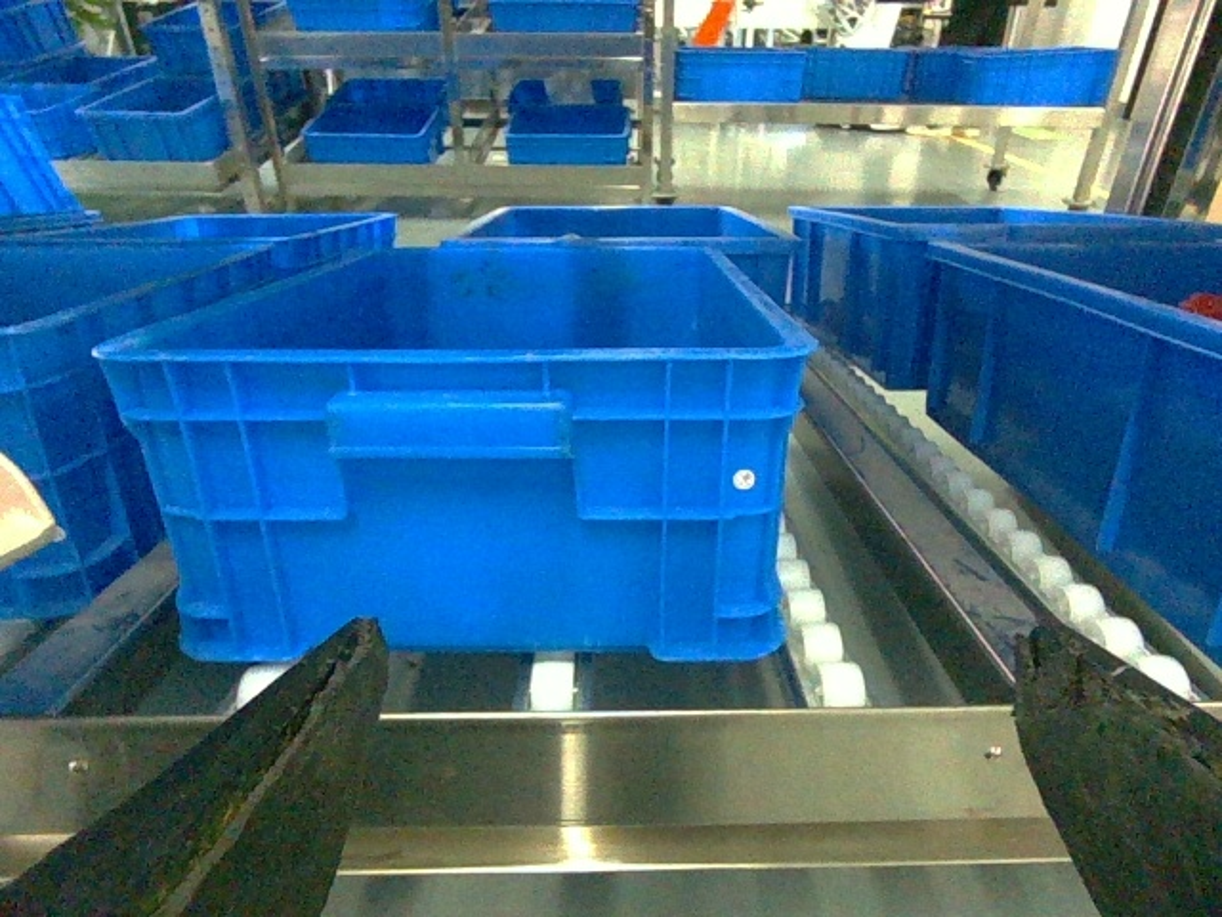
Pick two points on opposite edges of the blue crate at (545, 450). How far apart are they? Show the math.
Actual span ≈ 29.4 cm
Endpoints: (144, 452), (784, 450)
Span in pixels = sqrt((784 - 144)^2 + (452 - 450)^2) = 640 px
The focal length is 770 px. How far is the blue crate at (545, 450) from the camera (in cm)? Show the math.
Depth = focal length * actual span / span in pixels = 770 * 29.4 / 640 = 35.4 cm
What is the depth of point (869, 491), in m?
0.56
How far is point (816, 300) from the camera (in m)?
1.07
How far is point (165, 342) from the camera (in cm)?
37.2
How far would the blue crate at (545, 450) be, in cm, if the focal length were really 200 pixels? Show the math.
Depth = focal length * actual span / span in pixels = 200 * 29.4 / 640 = 9.2 cm
